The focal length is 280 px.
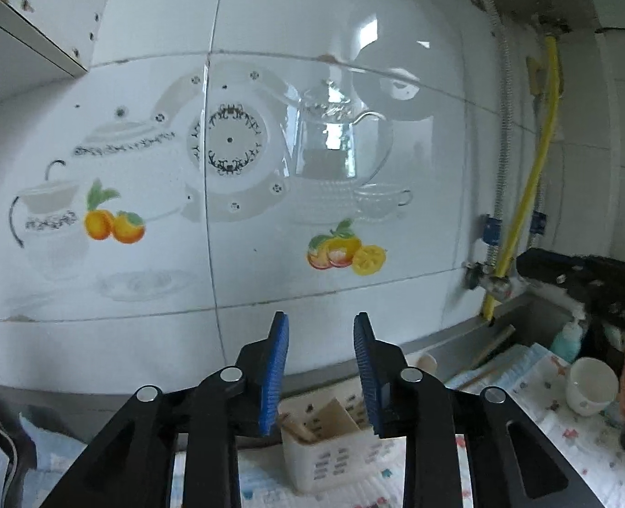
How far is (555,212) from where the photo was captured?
1.449 feet

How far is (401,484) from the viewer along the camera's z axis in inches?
10.10

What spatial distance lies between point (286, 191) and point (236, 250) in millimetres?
74

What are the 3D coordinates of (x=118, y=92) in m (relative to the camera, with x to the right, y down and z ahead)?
(-0.175, -0.142, 0.177)

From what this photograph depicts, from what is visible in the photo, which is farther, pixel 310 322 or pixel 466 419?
pixel 310 322

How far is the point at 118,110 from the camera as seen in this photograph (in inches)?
7.20

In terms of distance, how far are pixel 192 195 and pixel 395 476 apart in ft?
1.327

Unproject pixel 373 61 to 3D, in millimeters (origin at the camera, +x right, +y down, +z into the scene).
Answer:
(65, -210, 252)

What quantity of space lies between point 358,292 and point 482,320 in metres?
0.289

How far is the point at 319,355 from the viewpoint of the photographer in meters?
0.340

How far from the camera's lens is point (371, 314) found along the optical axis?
35.0 centimetres

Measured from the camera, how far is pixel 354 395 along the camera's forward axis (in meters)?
0.289

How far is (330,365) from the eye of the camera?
1.155 ft

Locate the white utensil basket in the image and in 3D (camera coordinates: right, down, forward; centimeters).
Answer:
(332,453), at (1.8, 18.9, 21.9)

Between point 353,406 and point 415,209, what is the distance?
248mm

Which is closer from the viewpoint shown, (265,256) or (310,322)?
(265,256)

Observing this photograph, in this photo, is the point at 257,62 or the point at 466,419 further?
the point at 257,62

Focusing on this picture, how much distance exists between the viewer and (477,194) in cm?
36.4
